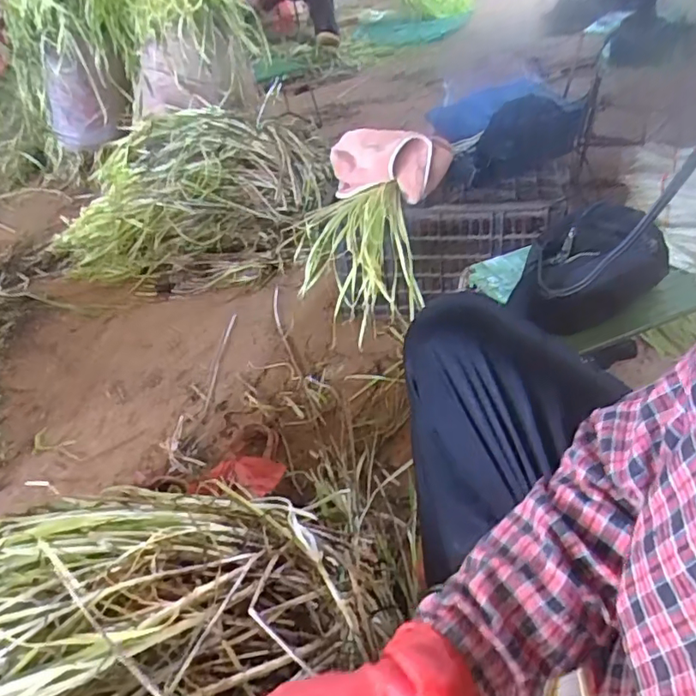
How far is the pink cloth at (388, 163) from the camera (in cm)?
113.4
